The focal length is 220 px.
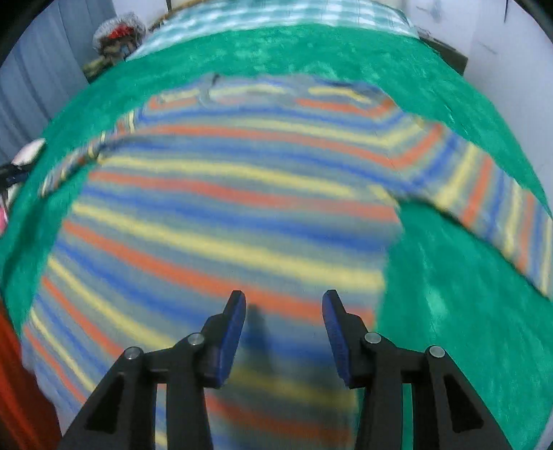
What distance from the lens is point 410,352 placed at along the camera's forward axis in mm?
61

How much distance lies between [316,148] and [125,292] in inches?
8.39

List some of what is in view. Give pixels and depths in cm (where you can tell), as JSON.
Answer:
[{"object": "green-and-white checked cloth", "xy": [279, 12]}, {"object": "blanket", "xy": [459, 316], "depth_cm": 11.2}, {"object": "sweater", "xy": [215, 215], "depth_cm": 17.5}]

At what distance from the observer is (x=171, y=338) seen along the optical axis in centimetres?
12.8

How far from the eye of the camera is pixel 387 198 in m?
0.165

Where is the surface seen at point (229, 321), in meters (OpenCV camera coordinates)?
(-0.020, 0.040, 0.086)

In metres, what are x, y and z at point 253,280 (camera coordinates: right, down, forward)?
(-0.016, 0.037, 0.146)

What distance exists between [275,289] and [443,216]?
0.152 metres

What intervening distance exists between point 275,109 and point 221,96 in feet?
0.301

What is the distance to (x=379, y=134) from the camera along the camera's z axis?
0.206 metres

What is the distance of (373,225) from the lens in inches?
6.08

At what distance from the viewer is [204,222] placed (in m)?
0.173

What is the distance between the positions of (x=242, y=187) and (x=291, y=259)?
0.251ft

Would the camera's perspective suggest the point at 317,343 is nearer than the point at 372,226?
Yes

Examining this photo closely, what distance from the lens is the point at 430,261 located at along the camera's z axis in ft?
0.448

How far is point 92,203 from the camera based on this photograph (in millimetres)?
207

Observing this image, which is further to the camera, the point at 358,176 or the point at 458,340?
the point at 358,176
